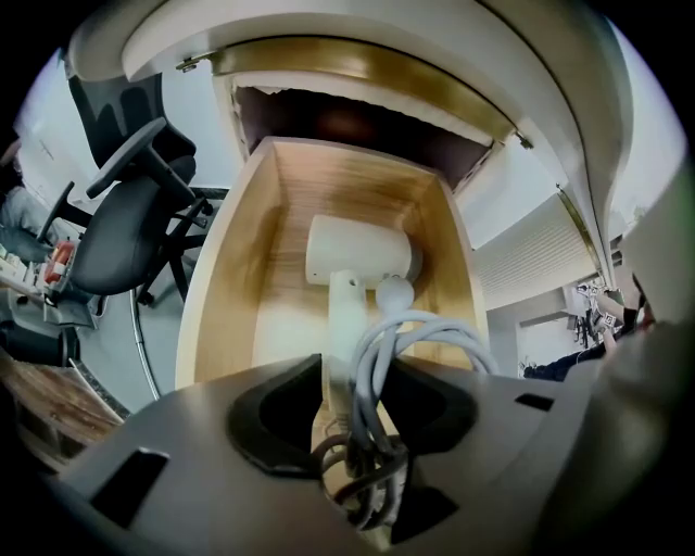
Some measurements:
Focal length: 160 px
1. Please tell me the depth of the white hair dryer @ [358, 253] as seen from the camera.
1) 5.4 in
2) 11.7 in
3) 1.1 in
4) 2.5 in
1) 5.4 in
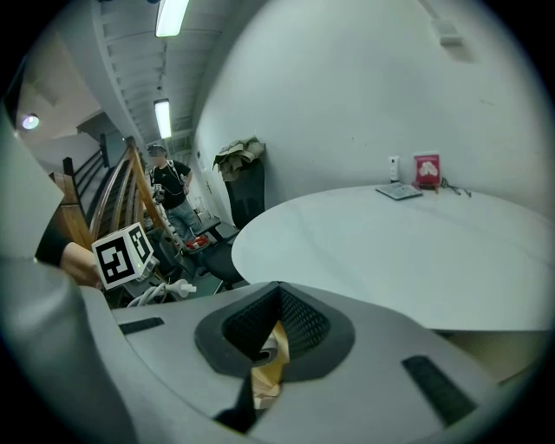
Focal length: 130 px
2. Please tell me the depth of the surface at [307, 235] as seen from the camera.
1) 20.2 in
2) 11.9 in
2) 11.9 in
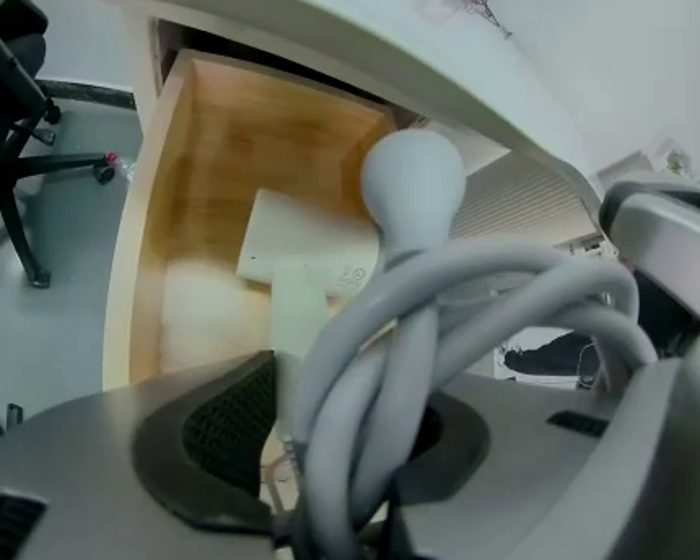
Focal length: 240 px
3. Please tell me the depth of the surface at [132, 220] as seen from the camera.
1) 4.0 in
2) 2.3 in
1) 4.0 in
